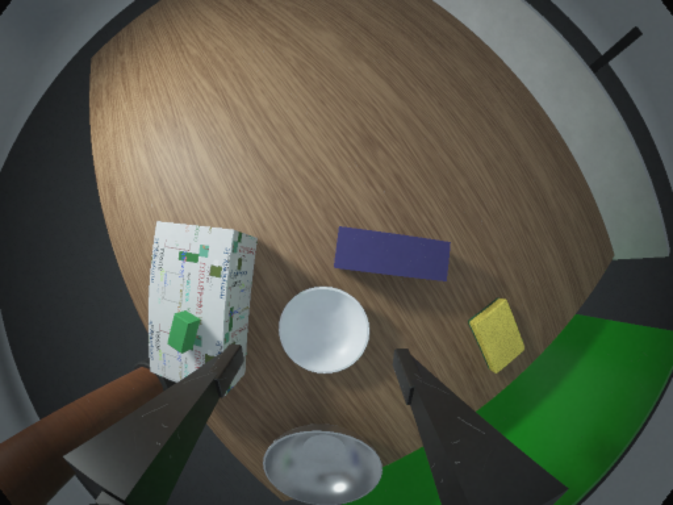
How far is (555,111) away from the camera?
0.332 m

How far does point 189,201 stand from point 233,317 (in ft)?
0.672

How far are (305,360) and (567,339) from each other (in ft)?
2.524

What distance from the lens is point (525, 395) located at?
0.478 m

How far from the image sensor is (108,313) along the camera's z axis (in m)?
1.179

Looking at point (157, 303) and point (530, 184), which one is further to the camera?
point (530, 184)

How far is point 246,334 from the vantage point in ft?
1.115

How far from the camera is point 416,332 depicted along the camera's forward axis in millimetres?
341

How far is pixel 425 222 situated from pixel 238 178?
11.18 inches

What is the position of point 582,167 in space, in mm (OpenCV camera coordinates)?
(524, -180, 341)

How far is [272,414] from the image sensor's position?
0.337 metres

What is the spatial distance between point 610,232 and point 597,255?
7.9 centimetres

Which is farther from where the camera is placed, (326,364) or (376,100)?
(376,100)

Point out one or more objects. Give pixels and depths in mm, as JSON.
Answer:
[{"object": "box", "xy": [199, 288], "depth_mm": 265}, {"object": "bowl", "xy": [324, 329], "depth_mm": 339}, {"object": "block", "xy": [183, 332], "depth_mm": 235}, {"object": "sponge", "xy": [497, 334], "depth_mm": 313}]

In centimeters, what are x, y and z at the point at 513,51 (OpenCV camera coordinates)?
(37.0, -41.9, 32.5)

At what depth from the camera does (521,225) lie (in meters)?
0.346

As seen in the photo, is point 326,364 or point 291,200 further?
point 291,200

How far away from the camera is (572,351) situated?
46.1 cm
